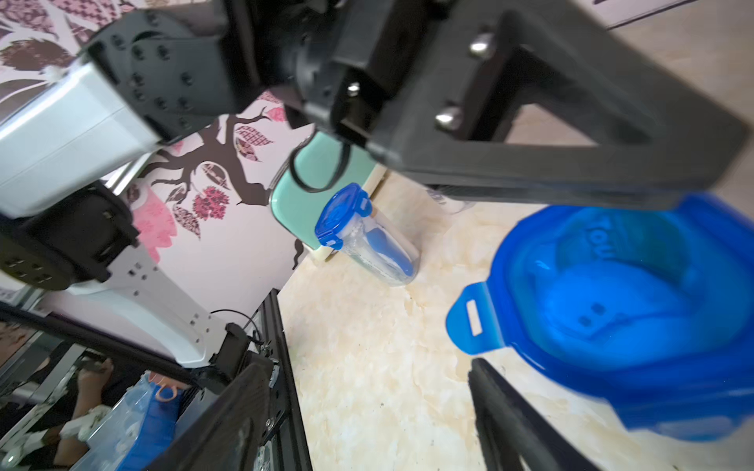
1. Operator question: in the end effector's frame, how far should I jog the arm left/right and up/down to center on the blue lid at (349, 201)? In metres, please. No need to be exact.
left 0.03 m, down 0.04 m
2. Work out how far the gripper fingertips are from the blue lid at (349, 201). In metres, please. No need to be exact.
0.25 m
